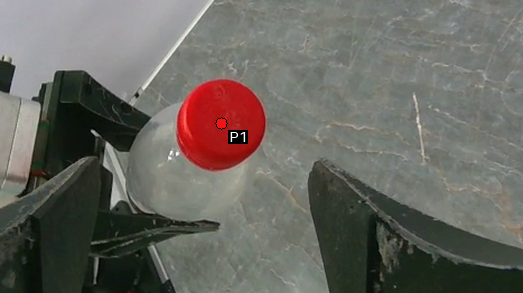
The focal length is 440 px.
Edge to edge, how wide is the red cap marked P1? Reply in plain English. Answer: About 3.2 centimetres, judging by the image.
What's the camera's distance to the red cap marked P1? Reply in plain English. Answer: Looks like 15.8 centimetres.
